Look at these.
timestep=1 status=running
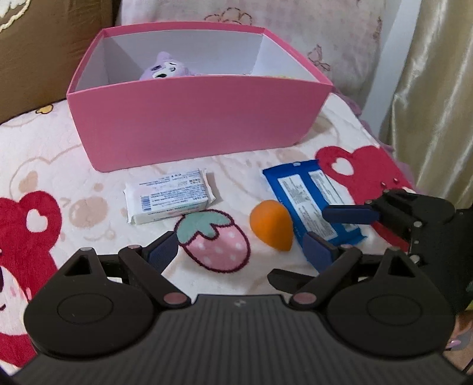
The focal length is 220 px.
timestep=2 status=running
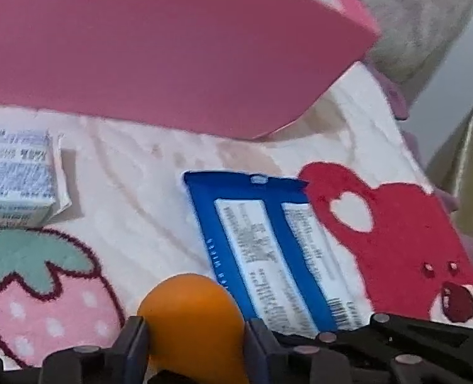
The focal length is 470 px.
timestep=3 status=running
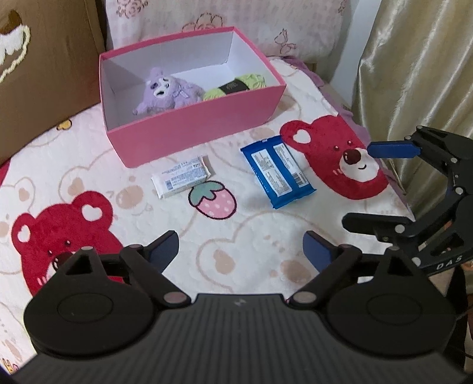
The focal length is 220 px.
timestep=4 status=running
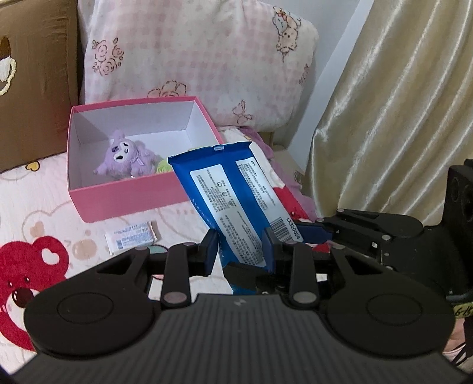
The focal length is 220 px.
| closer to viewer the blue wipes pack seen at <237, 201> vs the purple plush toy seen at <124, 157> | blue wipes pack |
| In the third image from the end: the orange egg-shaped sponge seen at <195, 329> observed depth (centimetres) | 15.8 |
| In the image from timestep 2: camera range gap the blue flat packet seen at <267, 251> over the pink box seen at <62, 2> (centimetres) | 6.4 |
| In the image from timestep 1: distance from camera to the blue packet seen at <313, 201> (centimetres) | 24.1 |
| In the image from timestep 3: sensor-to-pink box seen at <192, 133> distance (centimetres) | 33.9 |
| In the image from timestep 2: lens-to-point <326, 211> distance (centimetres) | 30.4 |
